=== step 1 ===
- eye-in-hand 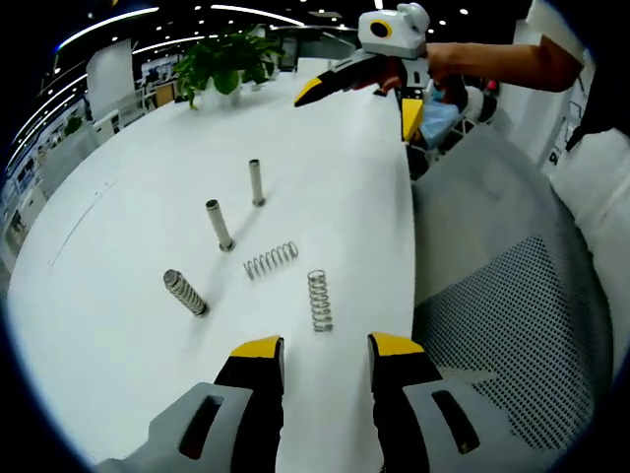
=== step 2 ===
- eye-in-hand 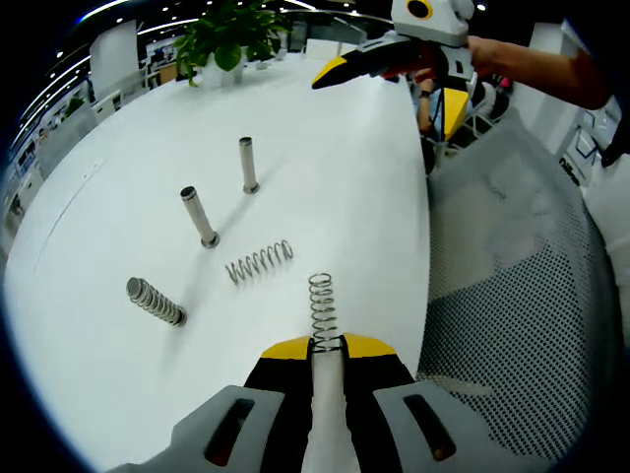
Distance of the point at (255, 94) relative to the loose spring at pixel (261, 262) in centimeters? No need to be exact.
About 46 cm.

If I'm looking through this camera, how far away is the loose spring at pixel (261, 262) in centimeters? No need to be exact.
About 16 cm.

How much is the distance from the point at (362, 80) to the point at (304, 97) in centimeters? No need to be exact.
About 44 cm.

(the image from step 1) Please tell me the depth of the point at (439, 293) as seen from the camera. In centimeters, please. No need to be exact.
About 21 cm.

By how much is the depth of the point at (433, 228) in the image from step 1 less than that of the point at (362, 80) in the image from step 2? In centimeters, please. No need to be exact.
39 cm.

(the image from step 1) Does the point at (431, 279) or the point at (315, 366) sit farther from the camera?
The point at (431, 279).

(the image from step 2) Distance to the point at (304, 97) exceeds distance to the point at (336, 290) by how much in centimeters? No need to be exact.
About 25 cm.

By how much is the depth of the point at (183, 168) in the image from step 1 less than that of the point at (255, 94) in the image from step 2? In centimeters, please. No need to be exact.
11 cm.

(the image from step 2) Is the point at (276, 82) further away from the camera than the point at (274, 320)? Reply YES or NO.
YES.

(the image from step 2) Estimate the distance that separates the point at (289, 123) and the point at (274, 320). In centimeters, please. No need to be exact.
About 30 cm.

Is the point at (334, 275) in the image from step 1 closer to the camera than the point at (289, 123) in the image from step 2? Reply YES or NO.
YES.

